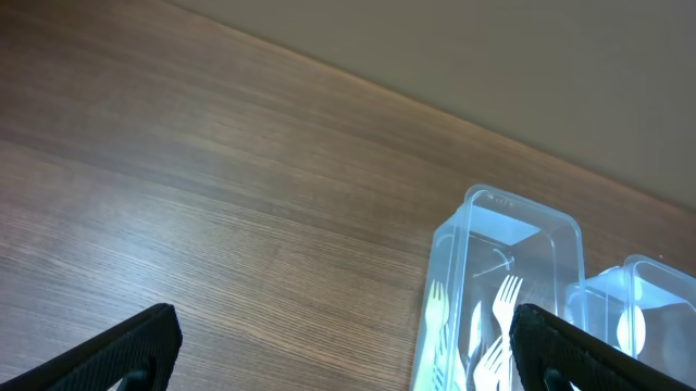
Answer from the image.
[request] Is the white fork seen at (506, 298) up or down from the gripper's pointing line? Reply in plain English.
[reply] Move down.
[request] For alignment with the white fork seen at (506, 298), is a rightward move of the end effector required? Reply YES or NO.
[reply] YES
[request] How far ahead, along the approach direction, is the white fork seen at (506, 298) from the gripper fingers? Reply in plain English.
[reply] About 256mm.
